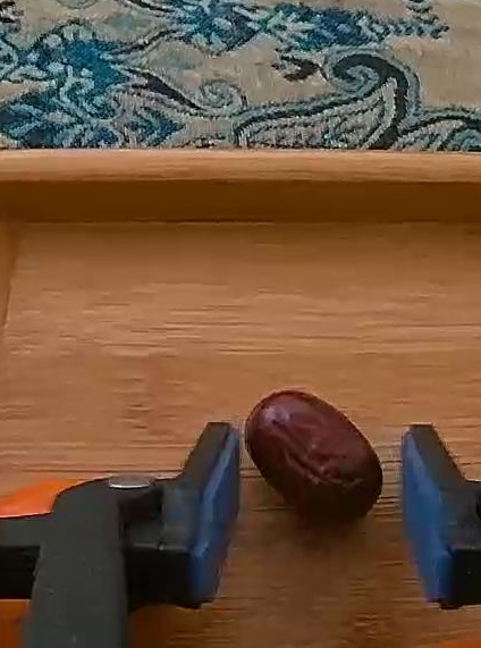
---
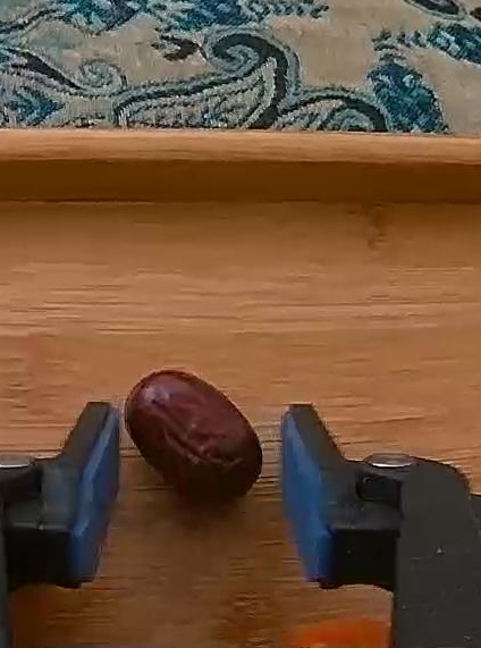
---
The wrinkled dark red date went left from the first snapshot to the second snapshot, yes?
yes

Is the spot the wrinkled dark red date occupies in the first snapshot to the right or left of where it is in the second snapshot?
right

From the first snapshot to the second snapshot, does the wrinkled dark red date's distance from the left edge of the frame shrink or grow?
shrink

